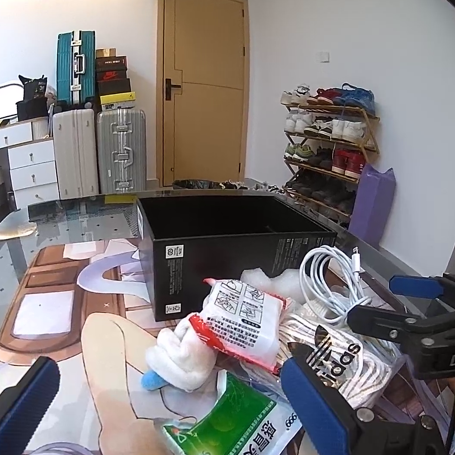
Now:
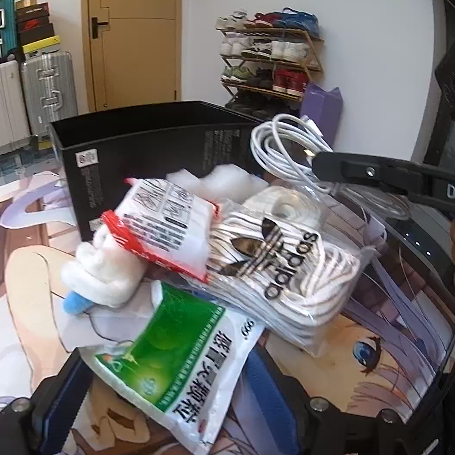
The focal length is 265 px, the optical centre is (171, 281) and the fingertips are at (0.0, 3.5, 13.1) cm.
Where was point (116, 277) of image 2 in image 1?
[195, 368]
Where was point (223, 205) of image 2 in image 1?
[288, 302]
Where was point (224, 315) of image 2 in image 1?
[274, 408]
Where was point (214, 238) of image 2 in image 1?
[278, 339]
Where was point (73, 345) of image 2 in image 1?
[144, 413]
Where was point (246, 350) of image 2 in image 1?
[286, 439]
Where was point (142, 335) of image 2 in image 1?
[206, 418]
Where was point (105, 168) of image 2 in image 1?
[187, 261]
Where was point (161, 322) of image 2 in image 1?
[223, 408]
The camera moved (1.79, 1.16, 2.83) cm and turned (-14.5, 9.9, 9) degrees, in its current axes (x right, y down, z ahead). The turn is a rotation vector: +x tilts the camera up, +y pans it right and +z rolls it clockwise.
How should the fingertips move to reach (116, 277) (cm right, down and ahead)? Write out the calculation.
In image 1: (195, 368)
Lens distortion: too large to triangulate
Depth by eye ≈ 13.0 cm
Right of the camera = (x - centre x) * depth / focal length = (116 - 171) * 13.0 / 265 = -2.7 cm
Down from the camera = (y - centre y) * depth / focal length = (277 - 281) * 13.0 / 265 = -0.2 cm
Offset = (right, down, depth) - fingertips = (-2.7, -0.2, 13.0) - (0.0, 3.5, 13.1) = (-2.7, -3.7, -0.1) cm
If I closed now, would that point be between the fingertips? no
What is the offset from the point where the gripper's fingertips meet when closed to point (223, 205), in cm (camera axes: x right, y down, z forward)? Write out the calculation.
In image 1: (288, 302)
Lens distortion: too large to triangulate
Depth by eye ≈ 16.8 cm
Right of the camera ≈ 3.4 cm
Down from the camera ≈ -5.0 cm
Offset = (right, down, depth) - fingertips = (3.4, -5.0, 16.8) - (0.0, 3.5, 13.1) = (3.4, -8.5, 3.7) cm
If I closed now, would that point be between the fingertips? no
